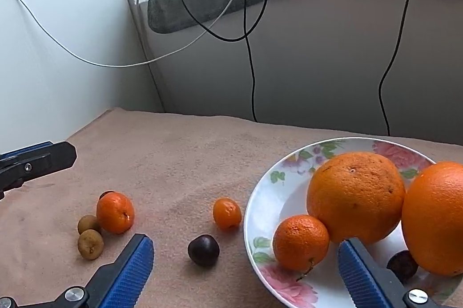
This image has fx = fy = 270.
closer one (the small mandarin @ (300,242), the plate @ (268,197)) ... the small mandarin
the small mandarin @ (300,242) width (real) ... 3.5 cm
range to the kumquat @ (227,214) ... 22.5 cm
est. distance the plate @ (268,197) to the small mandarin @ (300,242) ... 6.9 cm
